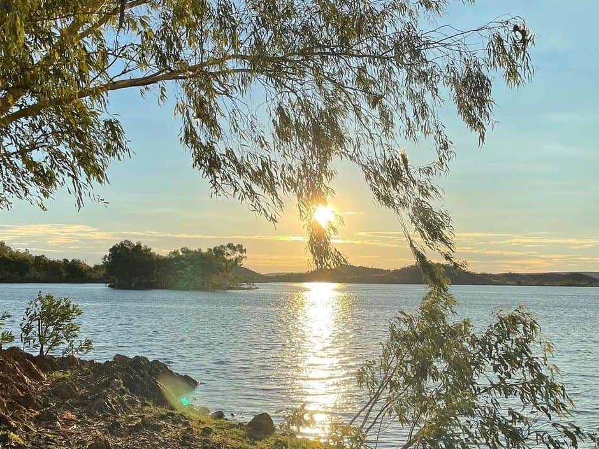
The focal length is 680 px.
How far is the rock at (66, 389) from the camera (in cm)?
959.4
